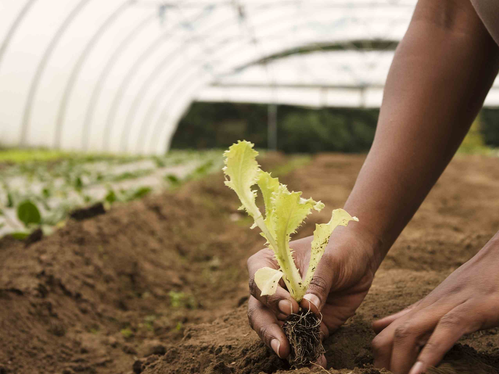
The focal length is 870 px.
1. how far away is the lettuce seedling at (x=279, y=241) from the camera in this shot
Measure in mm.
613mm
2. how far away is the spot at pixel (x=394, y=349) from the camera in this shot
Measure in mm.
591mm
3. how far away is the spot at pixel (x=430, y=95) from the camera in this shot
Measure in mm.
731mm
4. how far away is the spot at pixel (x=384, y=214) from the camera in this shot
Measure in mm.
693mm
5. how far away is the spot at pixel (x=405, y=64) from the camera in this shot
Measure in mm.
755mm
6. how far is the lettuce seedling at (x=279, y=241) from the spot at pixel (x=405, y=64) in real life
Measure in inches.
8.9in
